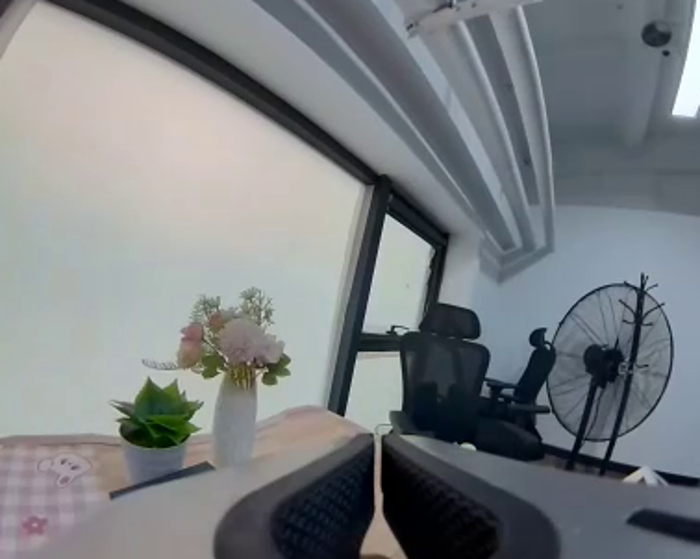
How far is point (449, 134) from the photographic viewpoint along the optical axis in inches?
51.50

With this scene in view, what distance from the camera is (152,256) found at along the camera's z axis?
0.80 meters

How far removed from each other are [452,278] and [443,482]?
2.15m

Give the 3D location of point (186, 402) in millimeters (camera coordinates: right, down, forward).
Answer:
(-280, 203, 417)

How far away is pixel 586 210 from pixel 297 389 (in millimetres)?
3097

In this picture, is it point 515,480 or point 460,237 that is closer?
point 515,480

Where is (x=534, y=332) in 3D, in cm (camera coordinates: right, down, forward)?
(161.1, 45.3, 211.7)

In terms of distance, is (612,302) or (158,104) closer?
(158,104)

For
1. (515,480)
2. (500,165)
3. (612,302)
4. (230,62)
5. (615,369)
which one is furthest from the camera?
(612,302)

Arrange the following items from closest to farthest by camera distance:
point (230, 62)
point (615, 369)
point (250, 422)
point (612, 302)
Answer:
point (250, 422)
point (230, 62)
point (615, 369)
point (612, 302)

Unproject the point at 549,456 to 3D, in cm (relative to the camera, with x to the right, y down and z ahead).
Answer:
(197.0, 177.3, 207.9)

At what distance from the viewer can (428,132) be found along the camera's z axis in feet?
4.26

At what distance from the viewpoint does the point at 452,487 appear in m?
0.06

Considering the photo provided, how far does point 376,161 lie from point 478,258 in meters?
1.15

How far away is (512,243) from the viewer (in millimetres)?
2555

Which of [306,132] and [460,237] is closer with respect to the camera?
[306,132]

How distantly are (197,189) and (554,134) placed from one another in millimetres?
3407

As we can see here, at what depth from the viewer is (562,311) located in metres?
2.22

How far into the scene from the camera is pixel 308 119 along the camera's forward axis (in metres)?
1.10

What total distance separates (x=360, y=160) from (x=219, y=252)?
82.1 cm

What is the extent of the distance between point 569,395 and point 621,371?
1.418 ft

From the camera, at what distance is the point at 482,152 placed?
4.507ft

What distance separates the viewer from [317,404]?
4.486 ft
